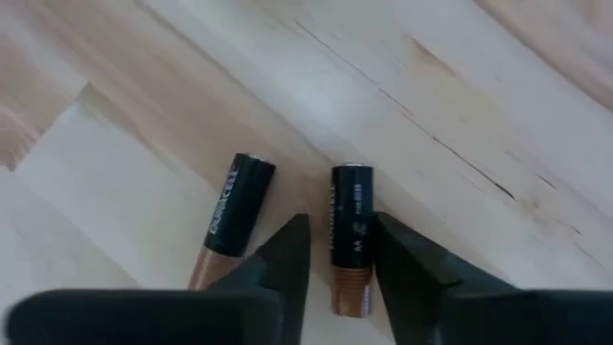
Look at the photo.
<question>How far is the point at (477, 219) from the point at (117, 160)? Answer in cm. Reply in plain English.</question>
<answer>The 3D distance between the point at (477, 219) and the point at (117, 160) comes to 11.6 centimetres.</answer>
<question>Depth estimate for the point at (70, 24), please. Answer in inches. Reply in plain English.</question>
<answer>The point at (70, 24) is at a depth of 3.8 inches.</answer>
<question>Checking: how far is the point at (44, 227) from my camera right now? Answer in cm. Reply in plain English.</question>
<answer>The point at (44, 227) appears at a camera distance of 9.7 centimetres.</answer>
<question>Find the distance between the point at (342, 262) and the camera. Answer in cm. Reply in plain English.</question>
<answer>The point at (342, 262) is at a depth of 8.7 centimetres.</answer>
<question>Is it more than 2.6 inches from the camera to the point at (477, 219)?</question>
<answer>yes</answer>
